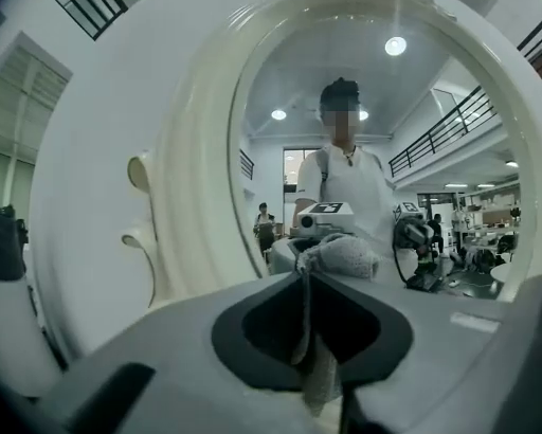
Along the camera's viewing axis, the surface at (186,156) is five inches out.
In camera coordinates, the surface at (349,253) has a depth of four inches.
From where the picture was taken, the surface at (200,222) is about four inches away.
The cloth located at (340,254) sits four inches from the camera.
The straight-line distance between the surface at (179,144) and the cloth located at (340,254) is six inches.
